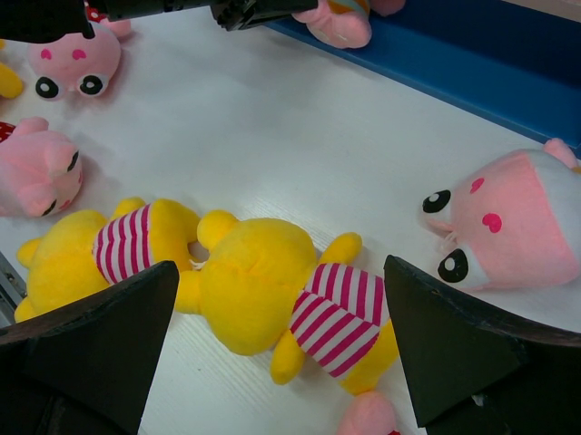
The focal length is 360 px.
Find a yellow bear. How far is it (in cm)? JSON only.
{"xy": [263, 290], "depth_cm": 27.8}
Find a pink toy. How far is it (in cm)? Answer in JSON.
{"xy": [41, 172], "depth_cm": 39.3}
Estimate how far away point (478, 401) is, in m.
0.073
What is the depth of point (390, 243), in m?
0.344
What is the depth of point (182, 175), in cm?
43.2
